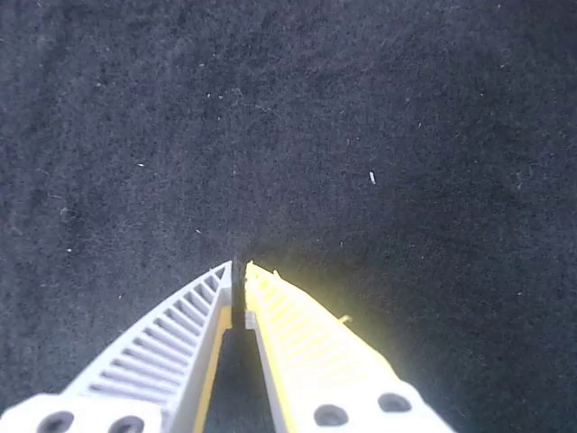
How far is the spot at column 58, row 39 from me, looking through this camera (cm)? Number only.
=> 14.3
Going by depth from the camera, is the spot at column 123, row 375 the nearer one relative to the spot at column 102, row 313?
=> Yes.
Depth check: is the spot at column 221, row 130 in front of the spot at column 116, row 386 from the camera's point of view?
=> No.
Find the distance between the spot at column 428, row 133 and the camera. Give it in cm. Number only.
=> 14.1
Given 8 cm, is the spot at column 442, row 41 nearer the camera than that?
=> No.
